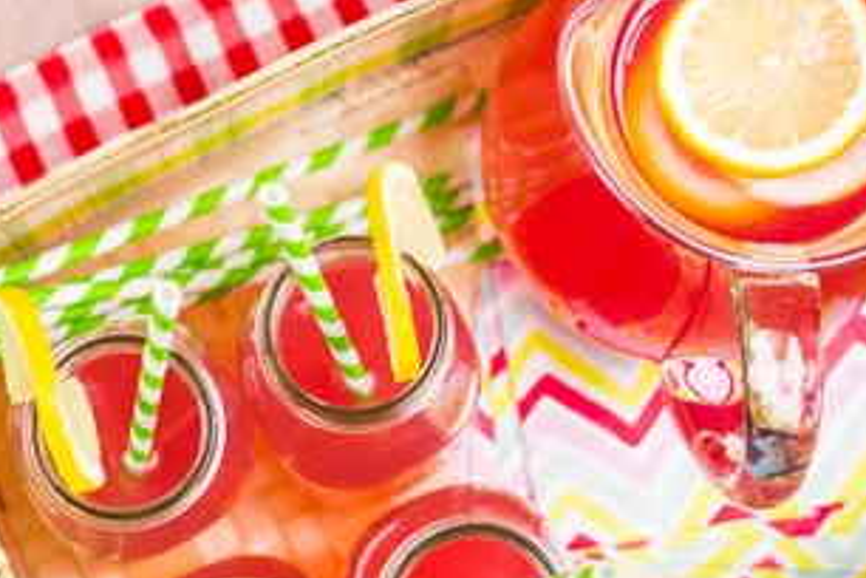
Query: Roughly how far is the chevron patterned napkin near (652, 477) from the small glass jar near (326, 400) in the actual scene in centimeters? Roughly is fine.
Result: approx. 11 cm
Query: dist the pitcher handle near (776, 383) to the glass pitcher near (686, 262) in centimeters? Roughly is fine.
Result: approx. 5 cm
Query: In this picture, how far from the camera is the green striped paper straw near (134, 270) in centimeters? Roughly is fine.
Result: approx. 72 cm
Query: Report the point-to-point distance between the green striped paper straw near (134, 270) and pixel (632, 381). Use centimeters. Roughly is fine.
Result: approx. 15 cm
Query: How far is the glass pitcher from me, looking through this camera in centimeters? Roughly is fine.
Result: approx. 67 cm
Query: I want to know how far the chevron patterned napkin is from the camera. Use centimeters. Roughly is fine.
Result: approx. 75 cm
